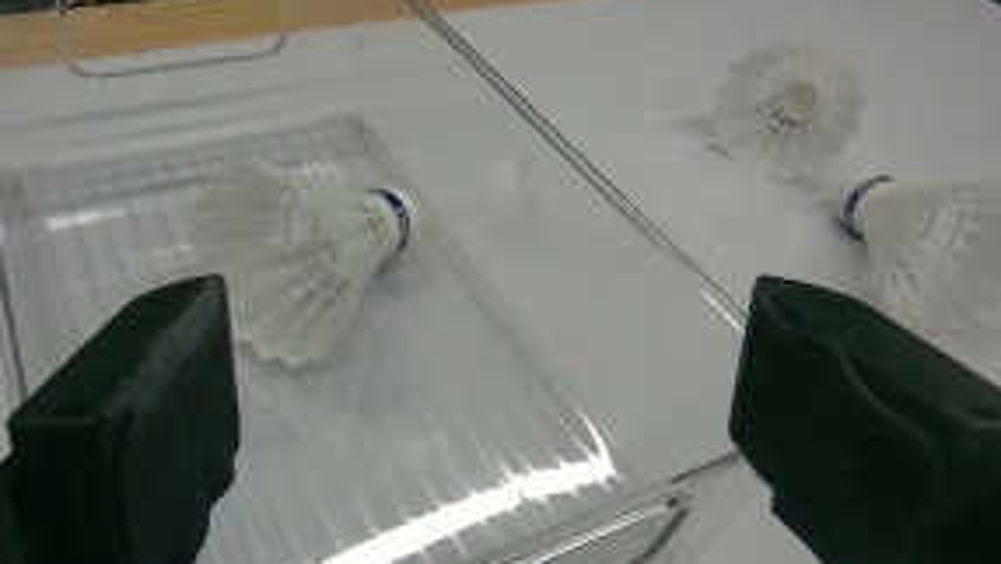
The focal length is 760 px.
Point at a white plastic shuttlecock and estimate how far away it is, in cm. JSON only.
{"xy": [957, 239], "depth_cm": 30.3}
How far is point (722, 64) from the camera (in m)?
0.451
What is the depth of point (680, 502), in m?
0.155
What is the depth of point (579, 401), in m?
0.258
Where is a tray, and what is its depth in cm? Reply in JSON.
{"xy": [488, 485], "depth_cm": 23.3}
